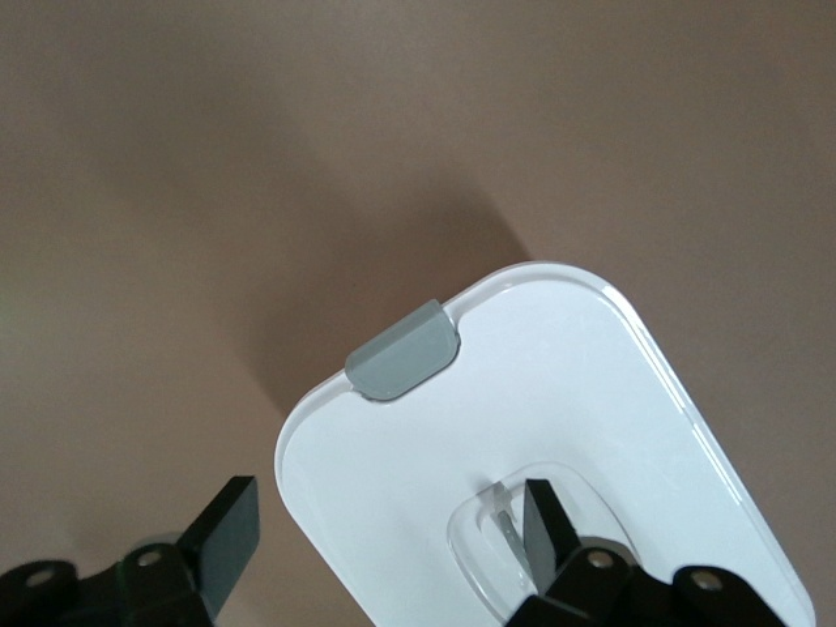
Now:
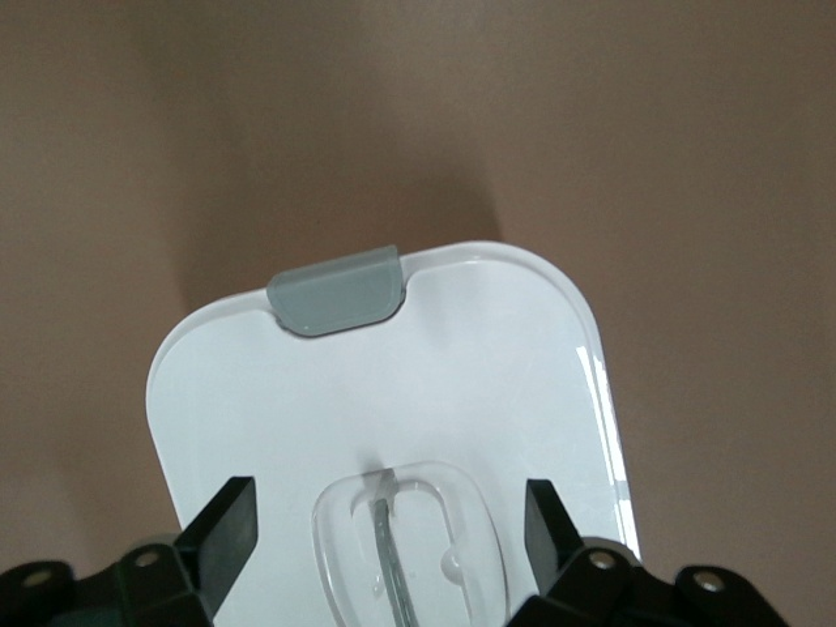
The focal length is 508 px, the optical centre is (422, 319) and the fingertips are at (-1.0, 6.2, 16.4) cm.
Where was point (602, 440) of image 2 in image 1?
[672, 397]
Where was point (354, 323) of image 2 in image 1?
[426, 374]
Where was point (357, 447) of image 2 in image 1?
[464, 474]
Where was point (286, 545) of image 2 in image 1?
[435, 573]
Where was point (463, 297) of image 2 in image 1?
[508, 321]
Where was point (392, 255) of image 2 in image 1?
[436, 309]
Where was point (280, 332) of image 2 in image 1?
[369, 403]
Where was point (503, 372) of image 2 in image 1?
[565, 371]
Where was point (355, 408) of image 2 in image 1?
[452, 442]
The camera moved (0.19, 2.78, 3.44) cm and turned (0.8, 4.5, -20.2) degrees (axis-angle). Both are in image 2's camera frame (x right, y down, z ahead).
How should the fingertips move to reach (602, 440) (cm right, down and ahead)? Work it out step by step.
In image 1: (672, 397)
Lens distortion: small
With the camera's turn undone = (672, 397) rotated by (-0.8, -4.5, 20.2) degrees = (584, 474)
Parallax in y = 474 - 440 = 34 px
Pixels from centre = 474 - 319 = 155 px
Depth = (focal length * move down - pixels from centre * move ahead) / parallax = (508 * 2.78 - 155 * 3.44) / 34 = (1412.24 - 533.2) / 34 = 879.04 / 34 = 25.9 cm
Right of the camera = (x - centre x) * depth / focal length = (602 - 422) * 25.9 / 508 = 9.2 cm
Down from the camera = (y - centre y) * depth / focal length = (440 - 319) * 25.9 / 508 = 6.2 cm
From the fingertips = (right, down, depth) - fingertips = (9.2, 6.2, 25.9) - (-1.0, 6.2, 16.4) = (10.2, 0.0, 9.5) cm
If I closed now, would that point be between the fingertips? no
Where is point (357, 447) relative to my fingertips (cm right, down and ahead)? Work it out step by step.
In image 1: (464, 474)
Lens distortion: small
With the camera's turn undone = (464, 474) rotated by (-0.8, -4.5, 20.2) degrees = (367, 480)
Parallax in y = 480 - 447 = 33 px
Pixels from centre = 480 - 319 = 161 px
Depth = (focal length * move down - pixels from centre * move ahead) / parallax = (508 * 2.78 - 161 * 3.44) / 33 = (1412.24 - 553.84) / 33 = 858.4 / 33 = 26.0 cm
Right of the camera = (x - centre x) * depth / focal length = (357 - 422) * 26.0 / 508 = -3.3 cm
Down from the camera = (y - centre y) * depth / focal length = (447 - 319) * 26.0 / 508 = 6.6 cm
From the fingertips = (right, down, depth) - fingertips = (-3.3, 6.6, 26.0) - (-1.0, 6.2, 16.4) = (-2.3, 0.4, 9.6) cm
If I closed now, would that point be between the fingertips? no
